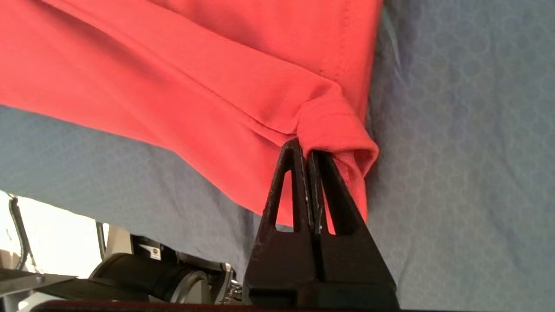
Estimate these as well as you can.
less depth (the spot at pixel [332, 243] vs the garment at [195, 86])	The spot at pixel [332, 243]
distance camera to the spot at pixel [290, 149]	11.3 centimeters
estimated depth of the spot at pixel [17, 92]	18.6 centimeters
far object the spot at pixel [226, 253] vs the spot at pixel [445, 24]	The spot at pixel [226, 253]
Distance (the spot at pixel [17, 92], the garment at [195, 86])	14.6 centimeters
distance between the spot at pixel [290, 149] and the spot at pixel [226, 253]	12.2 centimeters
